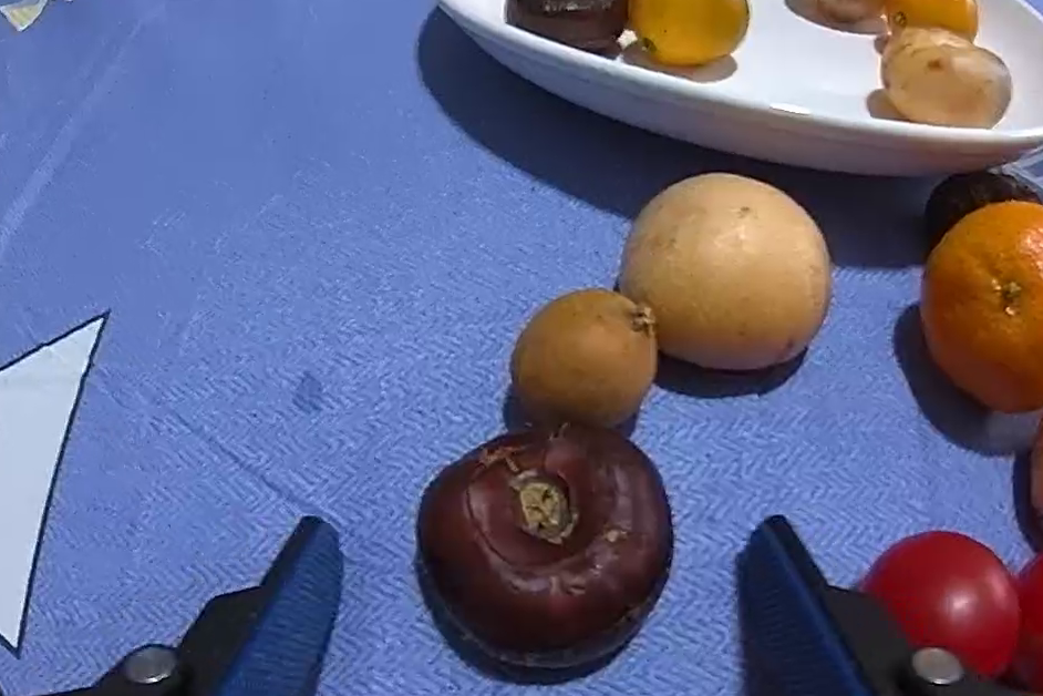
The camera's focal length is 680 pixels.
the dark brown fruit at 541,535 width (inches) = 1.6
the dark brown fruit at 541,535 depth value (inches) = 4.1
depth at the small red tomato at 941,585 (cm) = 8.9
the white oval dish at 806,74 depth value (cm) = 21.1
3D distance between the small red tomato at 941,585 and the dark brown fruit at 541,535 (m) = 0.065
